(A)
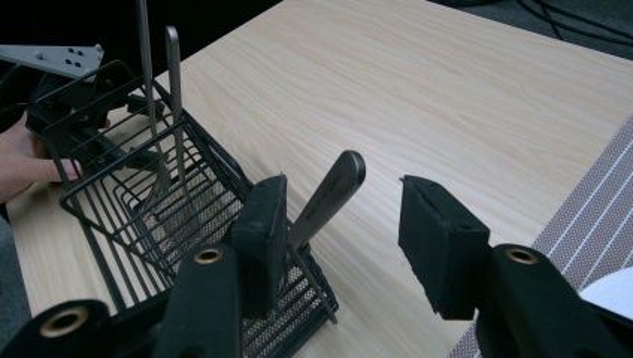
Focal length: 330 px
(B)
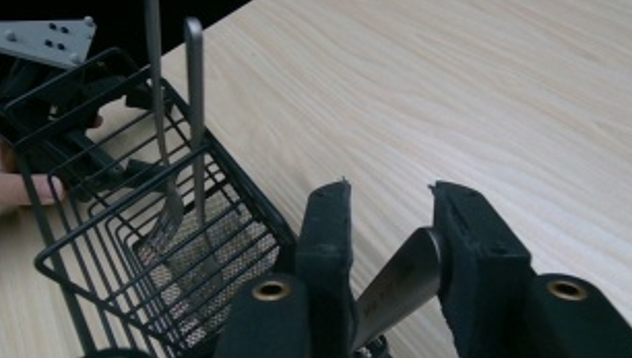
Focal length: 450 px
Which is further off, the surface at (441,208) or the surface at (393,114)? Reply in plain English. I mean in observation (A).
The surface at (393,114), I'd say.
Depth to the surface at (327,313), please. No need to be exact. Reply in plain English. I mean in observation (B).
About 76mm from the camera.
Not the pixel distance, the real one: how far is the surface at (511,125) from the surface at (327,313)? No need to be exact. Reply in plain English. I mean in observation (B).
It's about 294mm.
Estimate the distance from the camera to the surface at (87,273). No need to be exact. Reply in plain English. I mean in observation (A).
I'd estimate 305mm.
